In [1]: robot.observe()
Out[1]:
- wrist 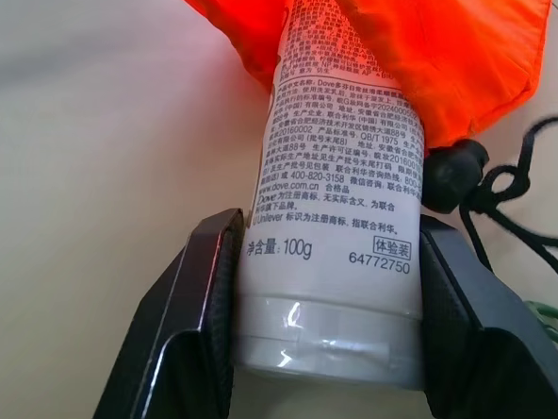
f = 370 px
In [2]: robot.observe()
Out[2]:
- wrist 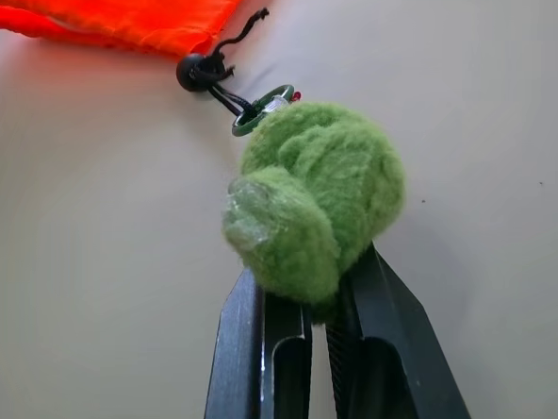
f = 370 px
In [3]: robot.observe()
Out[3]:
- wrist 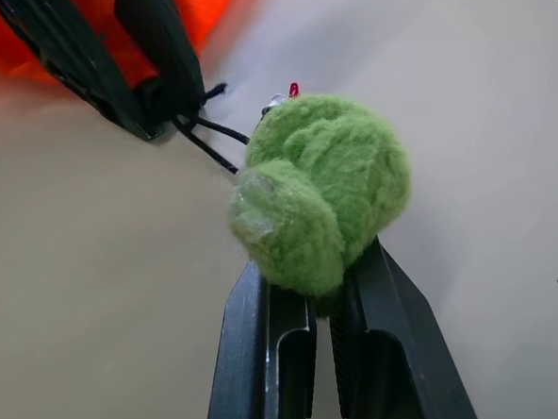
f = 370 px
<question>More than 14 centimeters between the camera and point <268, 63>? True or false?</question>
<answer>true</answer>
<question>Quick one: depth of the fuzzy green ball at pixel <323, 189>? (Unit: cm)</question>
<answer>~6.7 centimeters</answer>
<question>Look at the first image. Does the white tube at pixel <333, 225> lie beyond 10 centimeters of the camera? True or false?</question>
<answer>false</answer>
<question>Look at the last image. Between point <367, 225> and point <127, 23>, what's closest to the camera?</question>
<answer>point <367, 225></answer>
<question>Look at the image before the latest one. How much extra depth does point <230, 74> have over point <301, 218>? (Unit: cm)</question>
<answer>~11.7 centimeters</answer>
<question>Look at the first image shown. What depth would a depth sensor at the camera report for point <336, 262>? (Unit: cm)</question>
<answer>~6.9 centimeters</answer>
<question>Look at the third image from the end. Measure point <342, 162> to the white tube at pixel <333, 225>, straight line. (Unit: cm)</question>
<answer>~1.5 centimeters</answer>
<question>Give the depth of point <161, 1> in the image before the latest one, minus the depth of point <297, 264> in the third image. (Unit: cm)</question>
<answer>14.6 centimeters</answer>
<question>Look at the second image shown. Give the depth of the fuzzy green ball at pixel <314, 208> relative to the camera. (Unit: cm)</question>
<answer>~6.6 centimeters</answer>
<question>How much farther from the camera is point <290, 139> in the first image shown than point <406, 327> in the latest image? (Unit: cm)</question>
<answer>2.2 centimeters</answer>
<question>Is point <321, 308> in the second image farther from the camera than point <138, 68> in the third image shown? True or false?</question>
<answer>false</answer>
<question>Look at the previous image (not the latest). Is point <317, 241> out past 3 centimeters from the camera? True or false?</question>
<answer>true</answer>
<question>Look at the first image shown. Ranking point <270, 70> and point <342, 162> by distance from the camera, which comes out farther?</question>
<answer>point <270, 70></answer>
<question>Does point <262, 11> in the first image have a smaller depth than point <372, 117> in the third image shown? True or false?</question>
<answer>false</answer>
